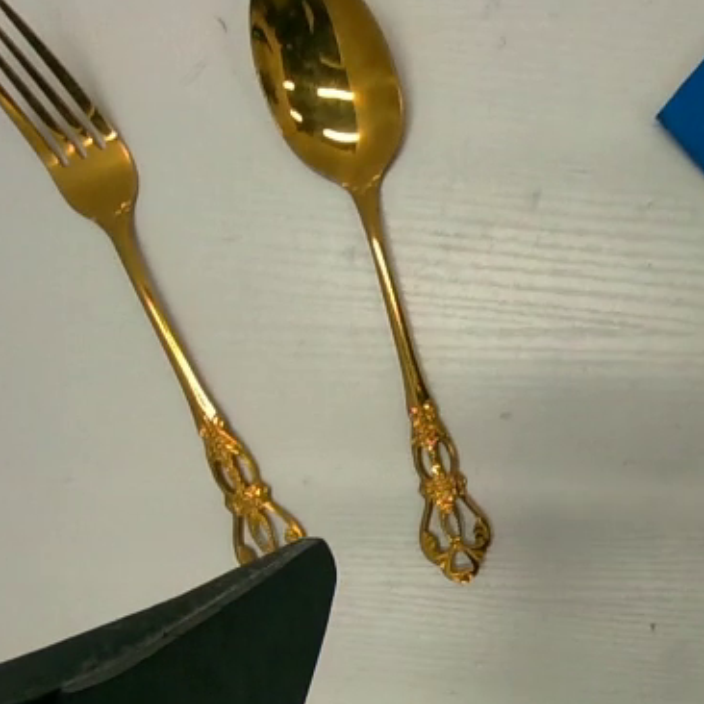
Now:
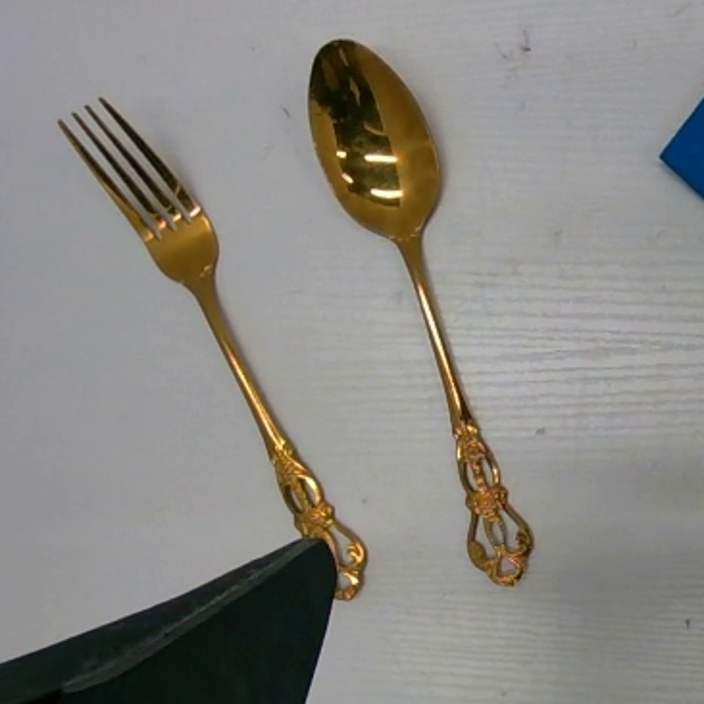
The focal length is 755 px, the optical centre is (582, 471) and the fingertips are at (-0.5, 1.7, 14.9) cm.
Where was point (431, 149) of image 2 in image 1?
[395, 86]
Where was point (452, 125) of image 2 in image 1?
[420, 59]
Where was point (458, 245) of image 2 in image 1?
[422, 200]
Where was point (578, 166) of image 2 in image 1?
[562, 119]
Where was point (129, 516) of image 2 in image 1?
[32, 485]
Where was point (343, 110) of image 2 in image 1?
[291, 30]
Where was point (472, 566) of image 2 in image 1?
[423, 558]
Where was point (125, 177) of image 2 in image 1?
[23, 89]
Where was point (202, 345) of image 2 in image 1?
[117, 294]
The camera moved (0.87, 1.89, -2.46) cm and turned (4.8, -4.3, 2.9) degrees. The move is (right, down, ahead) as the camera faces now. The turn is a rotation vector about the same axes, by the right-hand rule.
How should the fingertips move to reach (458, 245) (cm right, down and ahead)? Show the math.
Match in image 1: (422, 200)
Lens distortion: small
With the camera's turn undone = (422, 200) rotated by (-4.8, 4.3, -2.9) degrees = (472, 279)
Parallax in y = 279 - 245 = 34 px
Pixels from centre = 279 - 471 = -192 px
Depth = (focal length · move down - pixels from centre · move ahead) / parallax = (755 · 1.89 - (-192) · (-2.46)) / 34 = (1426.95 - 472.32) / 34 = 954.63 / 34 = 28.1 cm
Right of the camera = (x - centre x) · depth / focal length = (458 - 582) · 28.1 / 755 = -4.6 cm
Down from the camera = (y - centre y) · depth / focal length = (245 - 471) · 28.1 / 755 = -8.4 cm
Offset = (right, down, depth) - fingertips = (-4.6, -8.4, 28.1) - (-0.5, 1.7, 14.9) = (-4.1, -10.1, 13.2) cm
Between the fingers? no
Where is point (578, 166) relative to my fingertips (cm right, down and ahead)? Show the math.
Match in image 1: (562, 119)
Lens distortion: small
With the camera's turn undone = (562, 119) rotated by (-4.8, 4.3, -2.9) degrees = (603, 193)
Parallax in y = 193 - 166 = 27 px
Pixels from centre = 193 - 471 = -278 px
Depth = (focal length · move down - pixels from centre · move ahead) / parallax = (755 · 1.89 - (-278) · (-2.46)) / 27 = (1426.95 - 683.88) / 27 = 743.07 / 27 = 27.5 cm
Right of the camera = (x - centre x) · depth / focal length = (578 - 582) · 27.5 / 755 = -0.1 cm
Down from the camera = (y - centre y) · depth / focal length = (166 - 471) · 27.5 / 755 = -11.1 cm
Offset = (right, down, depth) - fingertips = (-0.1, -11.1, 27.5) - (-0.5, 1.7, 14.9) = (0.4, -12.8, 12.6) cm
Between the fingers? no
